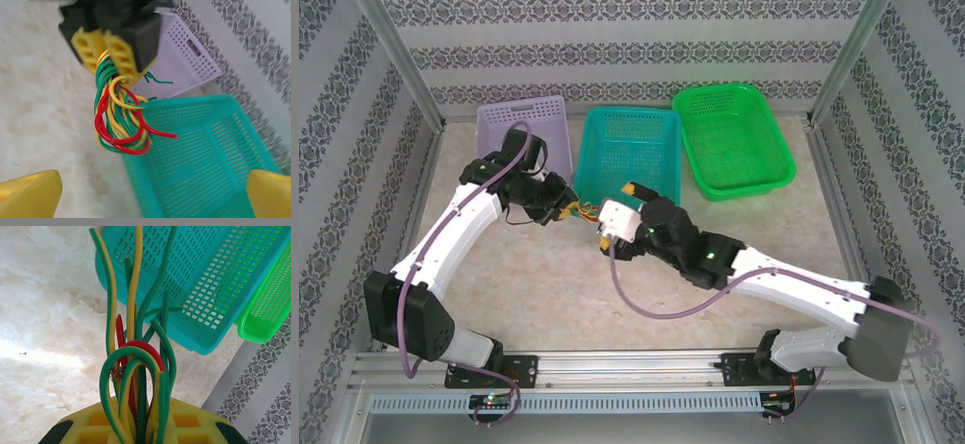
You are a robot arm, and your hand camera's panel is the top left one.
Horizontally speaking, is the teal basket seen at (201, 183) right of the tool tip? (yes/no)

Yes.

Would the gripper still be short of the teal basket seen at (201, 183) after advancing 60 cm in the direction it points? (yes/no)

No.

